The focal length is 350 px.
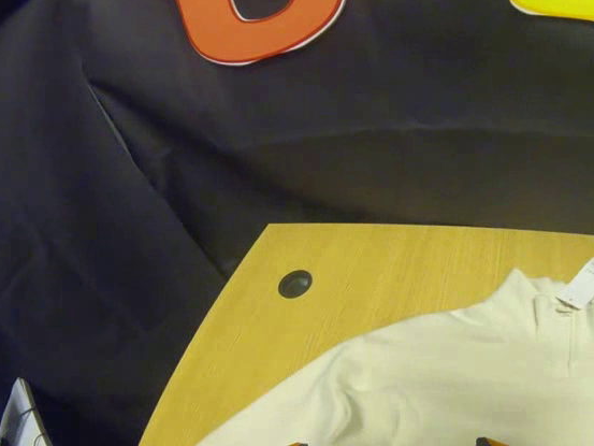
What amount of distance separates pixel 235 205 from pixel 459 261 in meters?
0.467

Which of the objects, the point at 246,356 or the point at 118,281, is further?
the point at 118,281

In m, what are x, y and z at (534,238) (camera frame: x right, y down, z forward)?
(0.349, 0.011, 0.427)

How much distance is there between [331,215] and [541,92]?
41.9 centimetres

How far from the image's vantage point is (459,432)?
24.5 cm

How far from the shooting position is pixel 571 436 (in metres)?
0.181

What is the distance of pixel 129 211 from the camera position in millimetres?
727

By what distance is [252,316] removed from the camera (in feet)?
1.723

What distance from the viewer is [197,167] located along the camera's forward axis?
68.9 centimetres

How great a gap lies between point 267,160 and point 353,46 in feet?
0.891

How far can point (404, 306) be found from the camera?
42.1cm

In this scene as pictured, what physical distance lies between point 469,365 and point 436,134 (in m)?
0.334

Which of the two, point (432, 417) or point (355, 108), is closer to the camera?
point (432, 417)

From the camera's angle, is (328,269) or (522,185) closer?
(522,185)

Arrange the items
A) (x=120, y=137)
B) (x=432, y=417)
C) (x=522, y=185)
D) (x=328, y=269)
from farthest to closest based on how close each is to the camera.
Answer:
(x=120, y=137)
(x=328, y=269)
(x=522, y=185)
(x=432, y=417)

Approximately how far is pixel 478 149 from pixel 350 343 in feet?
1.087

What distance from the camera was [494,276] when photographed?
15.75 inches

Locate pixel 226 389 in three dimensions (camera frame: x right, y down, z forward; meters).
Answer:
(-0.112, 0.250, 0.423)

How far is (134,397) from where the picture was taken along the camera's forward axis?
88.4 cm

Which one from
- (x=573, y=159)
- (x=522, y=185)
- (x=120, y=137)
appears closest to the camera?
(x=573, y=159)

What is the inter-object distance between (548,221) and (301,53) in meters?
0.454

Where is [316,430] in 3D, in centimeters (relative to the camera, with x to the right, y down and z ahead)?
(0.8, 23.9, 29.8)

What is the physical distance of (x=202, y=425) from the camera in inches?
15.21
